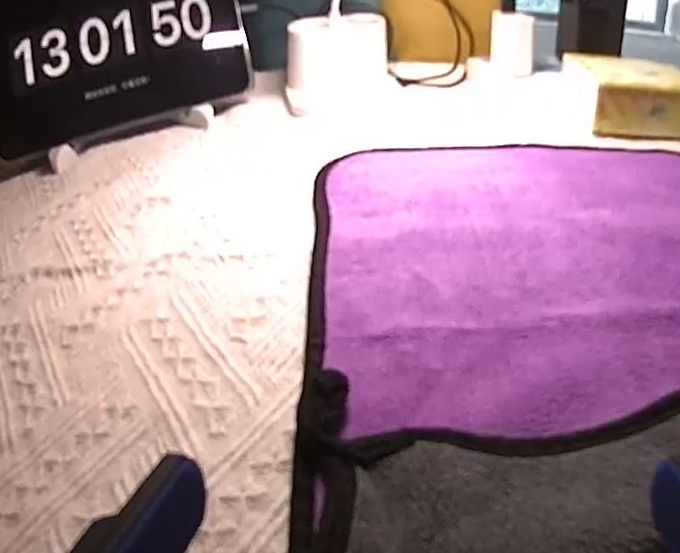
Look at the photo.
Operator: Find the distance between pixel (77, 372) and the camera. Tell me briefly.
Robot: The scene depth at pixel (77, 372) is 23.5cm.
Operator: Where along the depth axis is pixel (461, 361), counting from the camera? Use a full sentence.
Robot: From where the picture was taken, pixel (461, 361) is about 21.8cm away.
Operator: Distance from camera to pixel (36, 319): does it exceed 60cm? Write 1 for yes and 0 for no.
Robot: 0
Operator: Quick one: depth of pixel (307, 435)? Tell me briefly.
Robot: The z-distance from the camera to pixel (307, 435) is 19.0cm.
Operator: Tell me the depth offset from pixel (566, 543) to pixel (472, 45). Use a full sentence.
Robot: Pixel (472, 45) is more remote from the camera than pixel (566, 543) by 38.1cm.
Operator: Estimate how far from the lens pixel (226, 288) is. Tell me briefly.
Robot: The depth of pixel (226, 288) is 27.7cm.
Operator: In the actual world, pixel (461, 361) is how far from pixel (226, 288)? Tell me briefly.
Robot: The 3D distance between pixel (461, 361) and pixel (226, 288) comes to 12.7cm.
